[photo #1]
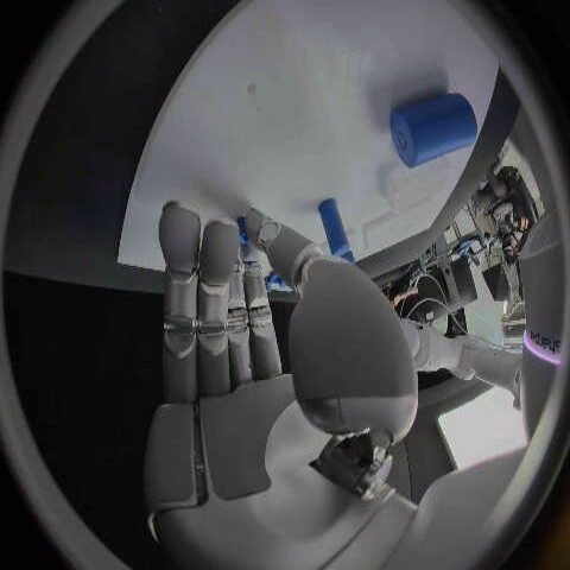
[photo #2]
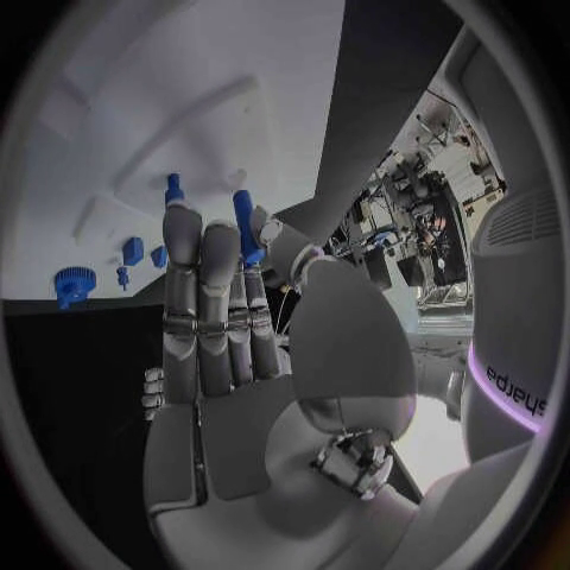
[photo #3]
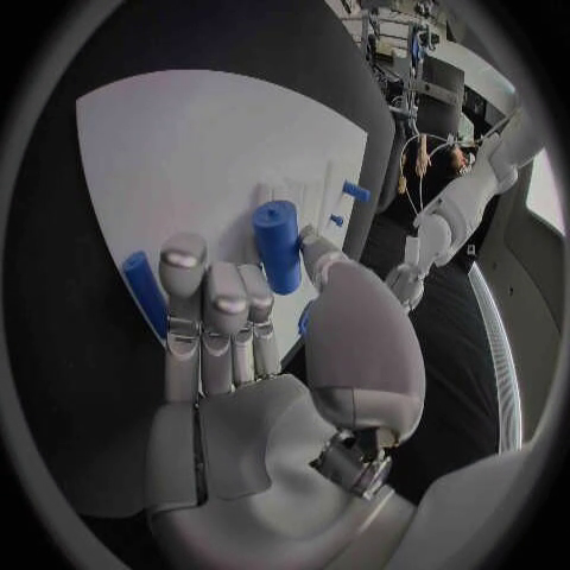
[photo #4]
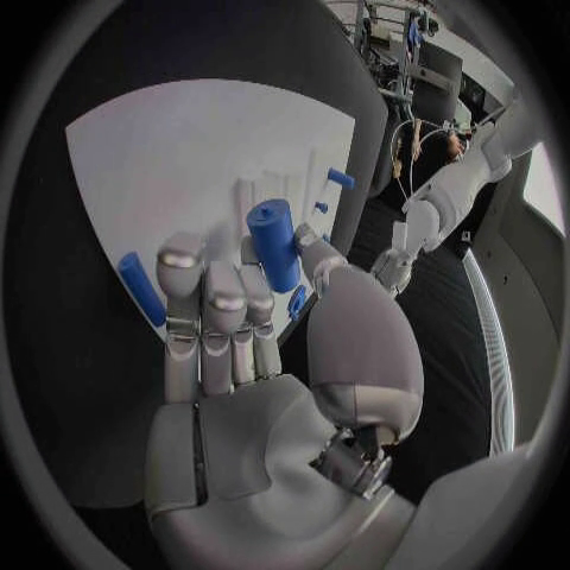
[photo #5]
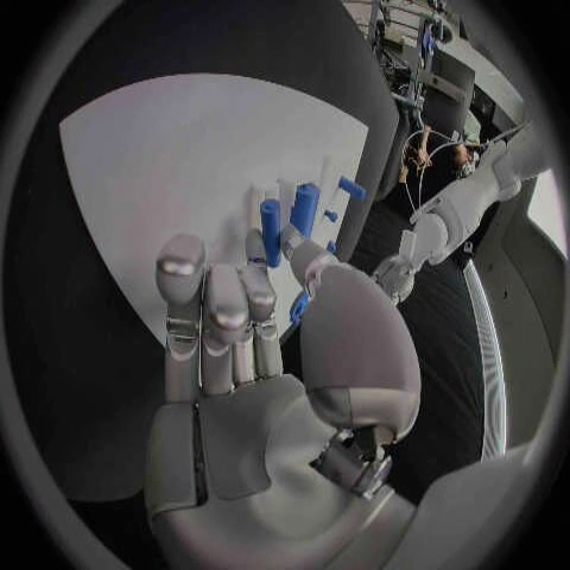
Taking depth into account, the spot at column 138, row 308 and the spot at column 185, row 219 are 6cm apart.
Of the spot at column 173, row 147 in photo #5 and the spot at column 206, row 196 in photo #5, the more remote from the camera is the spot at column 206, row 196 in photo #5.
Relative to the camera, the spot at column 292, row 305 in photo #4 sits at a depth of 34cm.
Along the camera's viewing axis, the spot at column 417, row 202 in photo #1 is 16cm out.
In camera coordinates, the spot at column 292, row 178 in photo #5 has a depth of 15cm.
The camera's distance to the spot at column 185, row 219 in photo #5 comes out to 9cm.
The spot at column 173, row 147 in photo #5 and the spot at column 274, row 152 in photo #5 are 8cm apart.
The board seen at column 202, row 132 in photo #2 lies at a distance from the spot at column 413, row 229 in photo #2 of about 285cm.
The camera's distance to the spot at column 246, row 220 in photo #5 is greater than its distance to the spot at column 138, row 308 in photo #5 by 5cm.
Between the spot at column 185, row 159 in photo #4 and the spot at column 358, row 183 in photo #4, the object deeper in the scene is the spot at column 358, row 183 in photo #4.
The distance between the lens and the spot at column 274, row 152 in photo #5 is 12cm.
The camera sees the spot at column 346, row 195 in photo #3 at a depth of 25cm.
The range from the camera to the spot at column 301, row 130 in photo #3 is 12cm.
